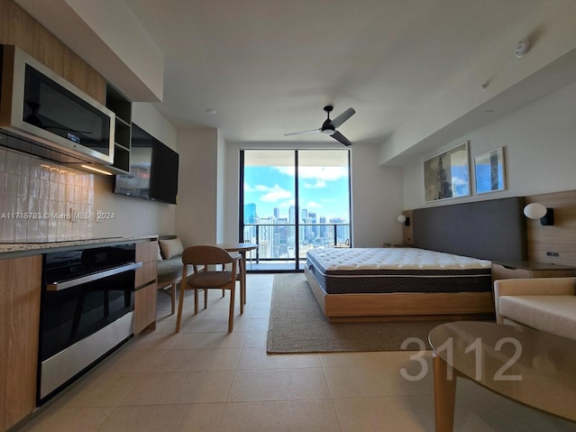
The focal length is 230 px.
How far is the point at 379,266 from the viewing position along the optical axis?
2424 mm

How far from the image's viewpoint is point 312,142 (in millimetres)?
4898

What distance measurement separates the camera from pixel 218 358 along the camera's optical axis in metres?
1.77

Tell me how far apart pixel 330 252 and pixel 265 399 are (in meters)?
2.40

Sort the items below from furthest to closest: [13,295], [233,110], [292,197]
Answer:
[292,197], [233,110], [13,295]

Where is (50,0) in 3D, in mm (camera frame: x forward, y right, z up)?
(1314, -1334, 1211)

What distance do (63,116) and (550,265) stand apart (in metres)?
4.05

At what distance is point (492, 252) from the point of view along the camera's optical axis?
9.07 feet

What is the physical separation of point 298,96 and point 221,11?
4.66ft

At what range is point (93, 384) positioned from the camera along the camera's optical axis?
1.49m

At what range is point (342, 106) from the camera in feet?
11.2

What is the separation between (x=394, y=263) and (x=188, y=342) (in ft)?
7.12

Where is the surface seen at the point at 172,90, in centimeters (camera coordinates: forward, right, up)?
(304, -150, 163)

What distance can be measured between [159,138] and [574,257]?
16.6 ft

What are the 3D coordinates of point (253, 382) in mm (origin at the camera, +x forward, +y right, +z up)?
(1496, -221, -1076)

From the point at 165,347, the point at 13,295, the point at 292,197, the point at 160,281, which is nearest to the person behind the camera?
the point at 13,295

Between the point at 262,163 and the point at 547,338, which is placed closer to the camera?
the point at 547,338

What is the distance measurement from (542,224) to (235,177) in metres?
4.49

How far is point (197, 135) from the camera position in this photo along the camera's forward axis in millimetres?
4300

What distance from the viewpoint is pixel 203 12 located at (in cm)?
190

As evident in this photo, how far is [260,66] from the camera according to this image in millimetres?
2552

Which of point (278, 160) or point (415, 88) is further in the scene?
point (278, 160)

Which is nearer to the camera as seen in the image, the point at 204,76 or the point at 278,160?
the point at 204,76
